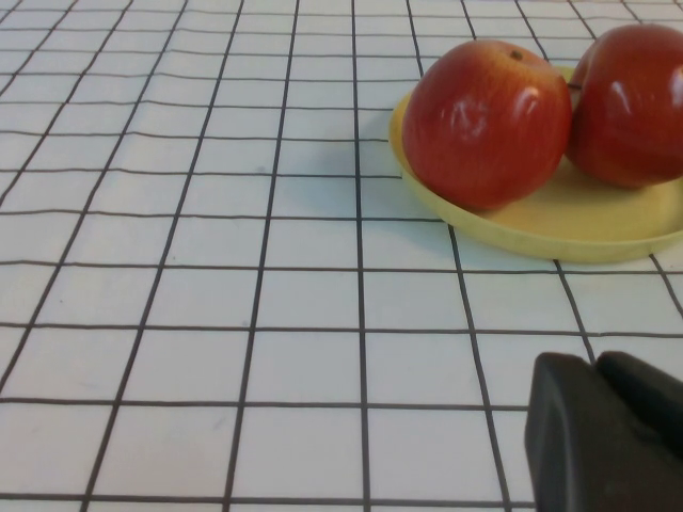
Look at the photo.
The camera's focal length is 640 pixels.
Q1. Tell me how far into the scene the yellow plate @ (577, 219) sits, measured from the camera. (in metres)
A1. ~0.340m

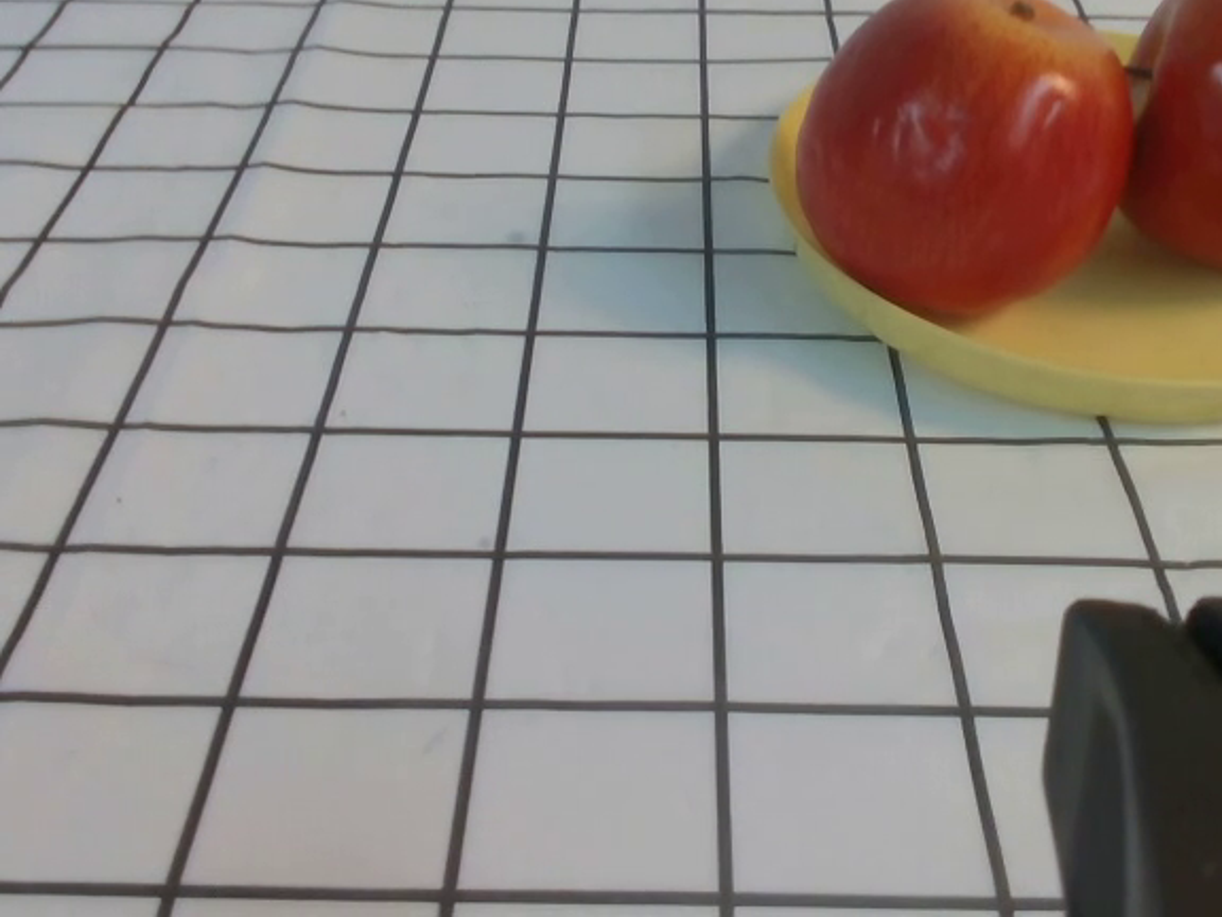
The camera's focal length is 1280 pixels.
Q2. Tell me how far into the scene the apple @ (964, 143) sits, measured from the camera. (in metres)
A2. ~0.295m

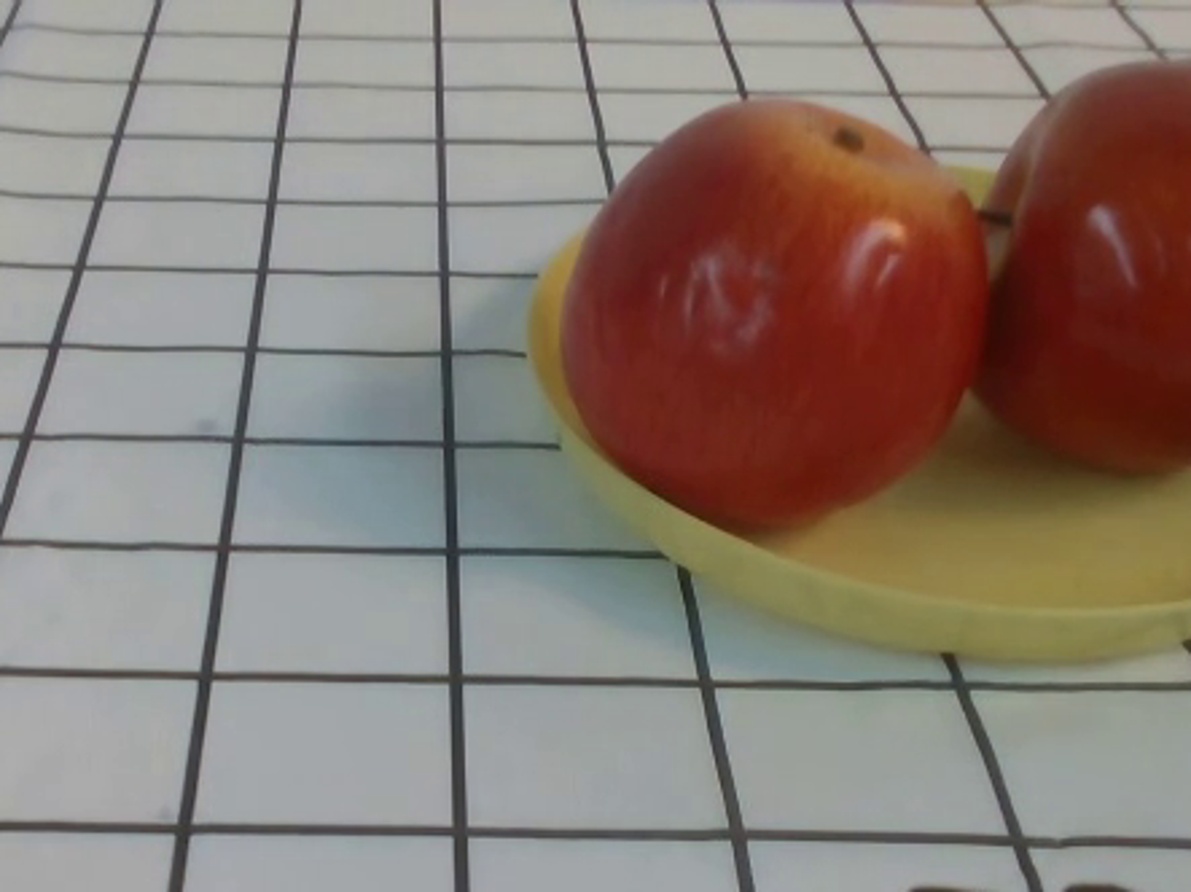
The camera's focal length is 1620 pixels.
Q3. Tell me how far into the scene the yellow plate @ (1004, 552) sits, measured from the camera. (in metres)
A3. ~0.340m

